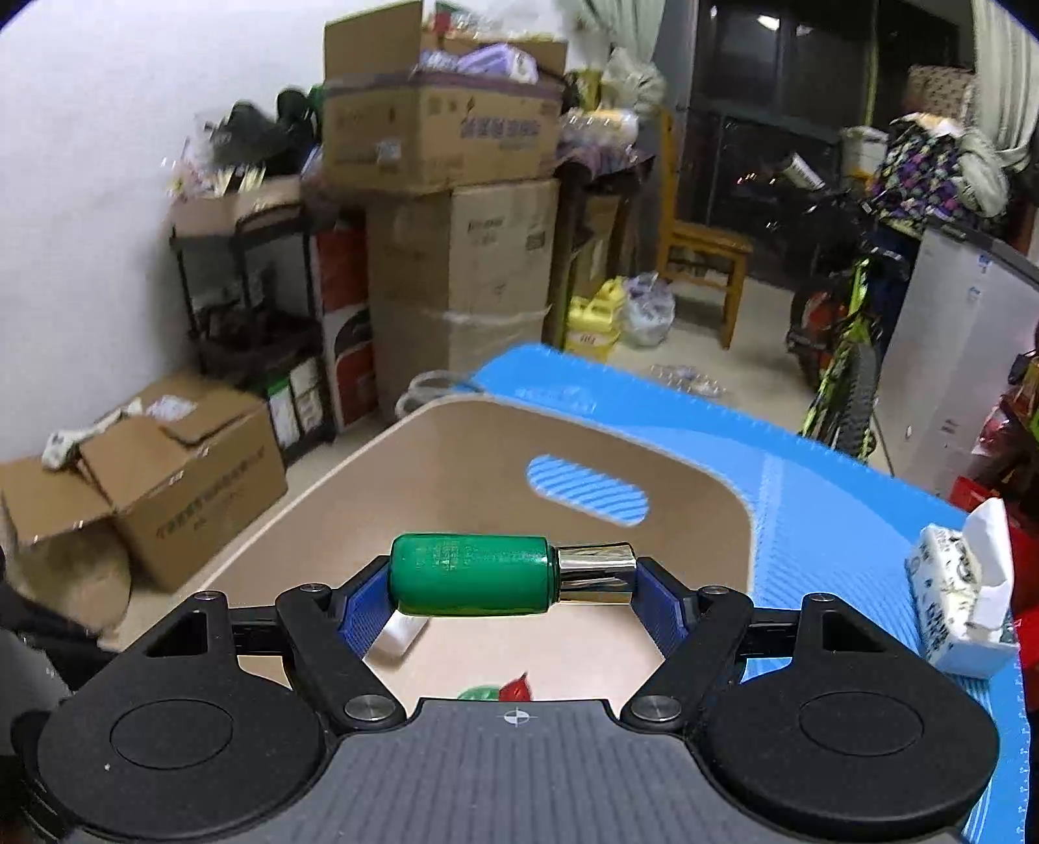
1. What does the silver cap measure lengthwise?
2 cm.
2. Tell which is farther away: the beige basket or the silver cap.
The beige basket.
